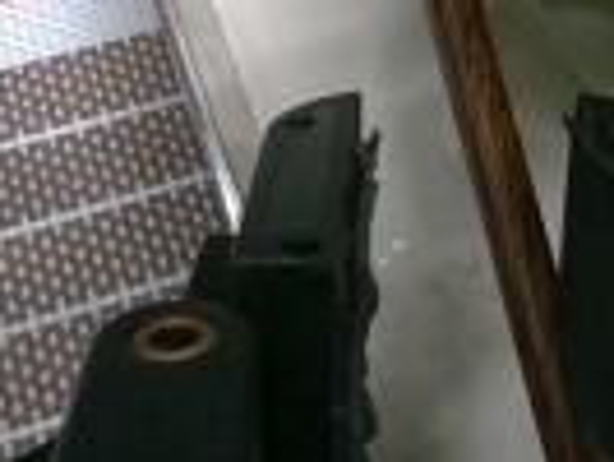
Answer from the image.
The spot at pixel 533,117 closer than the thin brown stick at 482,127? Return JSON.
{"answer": false}
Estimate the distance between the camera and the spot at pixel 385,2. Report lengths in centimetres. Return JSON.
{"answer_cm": 14.3}
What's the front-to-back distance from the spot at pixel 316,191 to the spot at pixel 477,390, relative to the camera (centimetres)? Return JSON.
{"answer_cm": 3.8}
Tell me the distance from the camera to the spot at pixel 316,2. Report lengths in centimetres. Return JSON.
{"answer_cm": 14.3}
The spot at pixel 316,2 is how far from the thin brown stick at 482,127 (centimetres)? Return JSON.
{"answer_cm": 5.5}
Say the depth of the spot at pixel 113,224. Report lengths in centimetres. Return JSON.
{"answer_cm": 13.0}
